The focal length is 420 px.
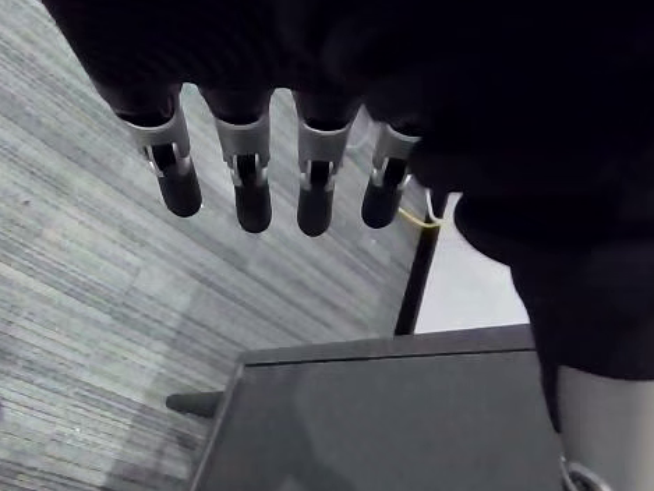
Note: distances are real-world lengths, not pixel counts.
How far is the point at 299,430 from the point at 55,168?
486 millimetres

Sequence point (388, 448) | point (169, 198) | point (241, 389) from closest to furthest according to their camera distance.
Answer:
point (169, 198)
point (388, 448)
point (241, 389)

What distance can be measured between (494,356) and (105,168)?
584mm

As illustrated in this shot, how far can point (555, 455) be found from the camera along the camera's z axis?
18.5cm

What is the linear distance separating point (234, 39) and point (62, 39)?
70.3 centimetres

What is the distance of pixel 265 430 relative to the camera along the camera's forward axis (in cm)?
38.3

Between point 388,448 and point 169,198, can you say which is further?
point 388,448

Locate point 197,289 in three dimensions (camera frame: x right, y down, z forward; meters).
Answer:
(-0.202, 0.069, 0.654)

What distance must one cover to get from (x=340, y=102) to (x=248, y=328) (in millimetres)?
617

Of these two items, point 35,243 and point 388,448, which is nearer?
point 388,448

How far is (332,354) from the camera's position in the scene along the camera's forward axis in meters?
0.366

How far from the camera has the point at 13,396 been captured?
1.609 ft

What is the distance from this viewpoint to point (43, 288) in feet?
1.761

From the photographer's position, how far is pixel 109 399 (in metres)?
0.547

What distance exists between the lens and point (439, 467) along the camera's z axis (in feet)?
0.742

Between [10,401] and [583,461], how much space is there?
612mm

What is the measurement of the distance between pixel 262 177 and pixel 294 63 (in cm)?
9.5

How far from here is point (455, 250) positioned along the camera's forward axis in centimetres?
104.7

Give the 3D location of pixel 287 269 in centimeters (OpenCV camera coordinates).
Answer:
(-7.1, 4.5, 76.5)

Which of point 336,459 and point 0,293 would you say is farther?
point 0,293

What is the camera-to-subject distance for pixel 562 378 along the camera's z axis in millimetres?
60

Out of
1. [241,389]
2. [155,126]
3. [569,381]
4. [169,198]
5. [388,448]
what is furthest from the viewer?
[241,389]

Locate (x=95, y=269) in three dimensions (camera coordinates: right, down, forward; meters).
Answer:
(-0.314, 0.034, 0.576)
